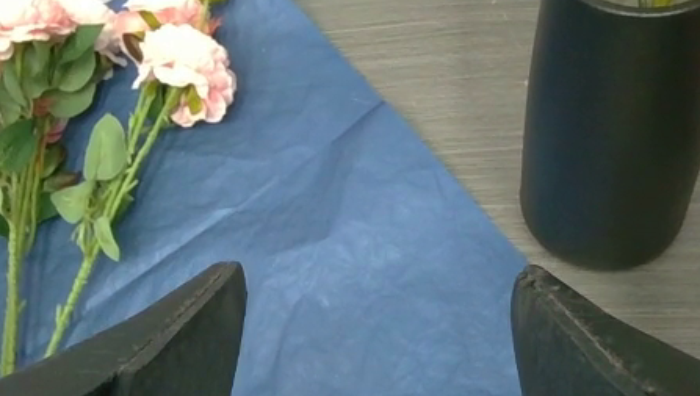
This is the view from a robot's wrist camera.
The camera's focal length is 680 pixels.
What distance is the spot at pixel 656,296 from the camera at?

approx. 38.7 centimetres

How far is the spot at pixel 495,259 from where the picture was taken?

approx. 42.3 centimetres

what's the gap in depth from the spot at pixel 223,291 to the spot at pixel 274,8

approx. 42.0 centimetres

Camera distance of the spot at pixel 675,147?

approx. 29.8 centimetres

is the camera less than 90 centimetres away from the spot at pixel 299,246

yes

Could you estimate how far the spot at pixel 656,52 is from the camera?

approx. 24.6 centimetres

Determine the distance from the spot at pixel 656,296 to the spot at pixel 274,8.

approx. 36.0 centimetres

Now find how far the spot at pixel 675,147 is from the spot at pixel 299,246.

approx. 24.7 centimetres

